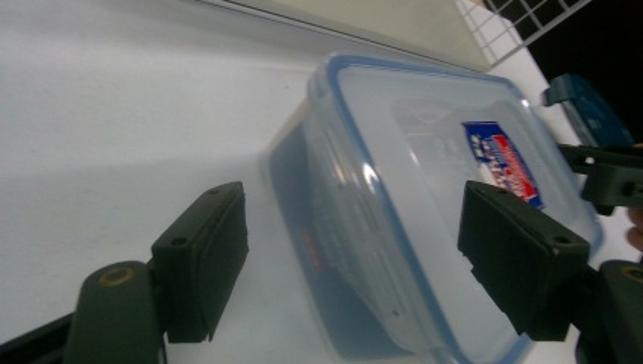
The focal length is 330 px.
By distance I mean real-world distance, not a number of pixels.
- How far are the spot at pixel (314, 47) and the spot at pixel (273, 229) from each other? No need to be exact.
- approx. 0.14m
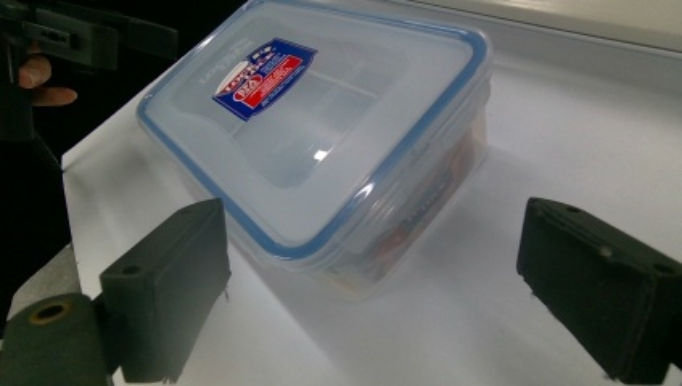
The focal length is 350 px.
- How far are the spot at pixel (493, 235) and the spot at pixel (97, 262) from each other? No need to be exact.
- approx. 0.29m
